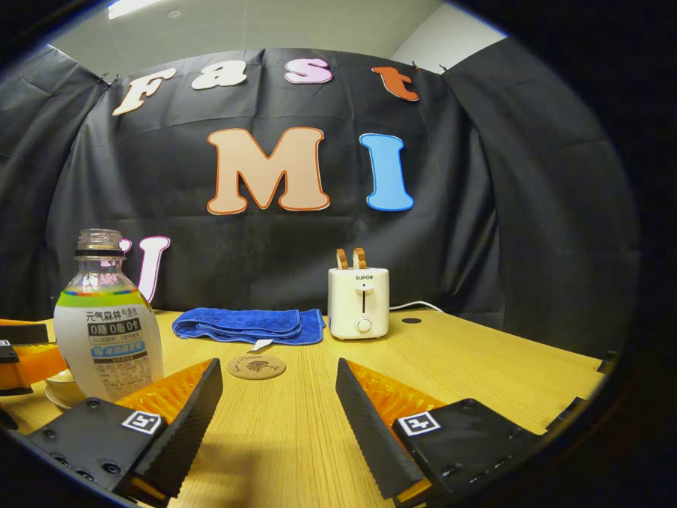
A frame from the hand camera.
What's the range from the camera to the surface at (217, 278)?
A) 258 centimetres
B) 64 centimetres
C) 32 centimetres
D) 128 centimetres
B
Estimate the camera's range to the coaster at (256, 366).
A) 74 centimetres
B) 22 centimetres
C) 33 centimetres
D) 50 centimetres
C
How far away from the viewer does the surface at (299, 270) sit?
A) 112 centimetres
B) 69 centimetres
B
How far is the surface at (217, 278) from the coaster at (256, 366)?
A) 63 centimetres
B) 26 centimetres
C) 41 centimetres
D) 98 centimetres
C
